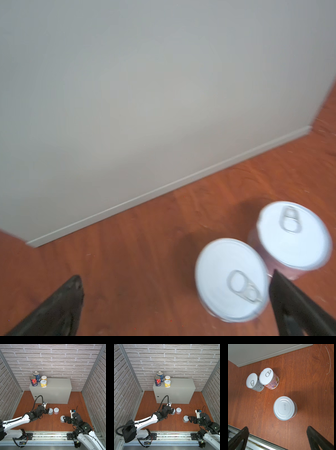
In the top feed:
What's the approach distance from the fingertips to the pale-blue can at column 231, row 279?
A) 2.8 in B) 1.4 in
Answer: A) 2.8 in
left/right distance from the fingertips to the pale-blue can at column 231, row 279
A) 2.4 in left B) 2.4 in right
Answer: B) 2.4 in right
